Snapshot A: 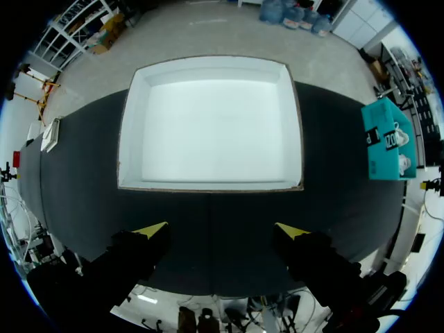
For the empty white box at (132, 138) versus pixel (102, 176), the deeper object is pixel (102, 176).
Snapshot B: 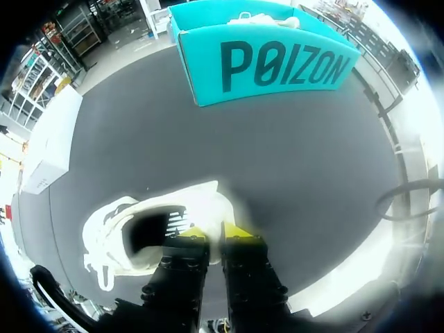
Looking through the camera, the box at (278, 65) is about 0.19 metres away.
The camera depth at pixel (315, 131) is 0.24 metres.
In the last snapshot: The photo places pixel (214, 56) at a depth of 0.16 metres.
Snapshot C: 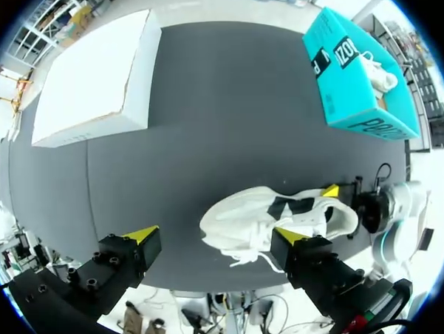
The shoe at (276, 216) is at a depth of 0.22 metres.
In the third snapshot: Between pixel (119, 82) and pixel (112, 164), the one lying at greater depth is pixel (112, 164).
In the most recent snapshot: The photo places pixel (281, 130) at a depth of 0.30 metres.
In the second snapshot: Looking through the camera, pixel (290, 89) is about 0.26 metres away.
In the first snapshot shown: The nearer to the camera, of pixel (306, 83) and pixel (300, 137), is pixel (300, 137).
